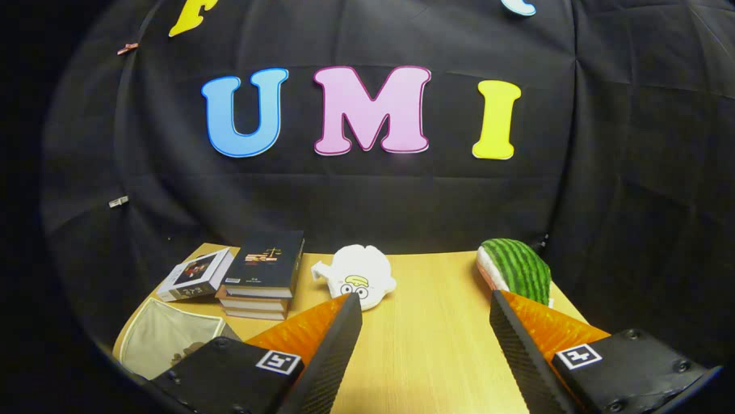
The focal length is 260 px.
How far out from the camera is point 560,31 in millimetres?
575

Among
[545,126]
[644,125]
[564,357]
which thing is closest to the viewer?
[564,357]

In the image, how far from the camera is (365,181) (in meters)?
0.83

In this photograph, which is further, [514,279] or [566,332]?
[514,279]

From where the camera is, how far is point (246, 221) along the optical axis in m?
0.90

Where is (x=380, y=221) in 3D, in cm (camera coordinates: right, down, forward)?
(4.0, 5.4, 88.2)

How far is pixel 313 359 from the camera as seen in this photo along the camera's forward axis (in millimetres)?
85

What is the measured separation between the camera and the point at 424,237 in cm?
90.5

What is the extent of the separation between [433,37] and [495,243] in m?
0.72

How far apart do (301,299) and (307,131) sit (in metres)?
0.55

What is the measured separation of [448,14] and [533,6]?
0.37 m

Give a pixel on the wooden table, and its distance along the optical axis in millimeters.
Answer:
(428,365), 394 millimeters

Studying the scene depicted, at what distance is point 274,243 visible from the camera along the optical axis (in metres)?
0.67

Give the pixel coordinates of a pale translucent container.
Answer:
(161, 341)

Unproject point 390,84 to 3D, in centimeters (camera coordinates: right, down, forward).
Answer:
(5.3, -41.8, 71.6)

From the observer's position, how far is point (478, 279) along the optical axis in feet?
2.06

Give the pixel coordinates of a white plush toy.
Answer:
(355,275)

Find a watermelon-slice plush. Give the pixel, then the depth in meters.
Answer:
(517, 269), 0.464 meters

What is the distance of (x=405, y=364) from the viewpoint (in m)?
0.41

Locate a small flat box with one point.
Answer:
(195, 274)

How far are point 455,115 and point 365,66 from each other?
33.3 centimetres

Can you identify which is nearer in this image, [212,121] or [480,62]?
[480,62]
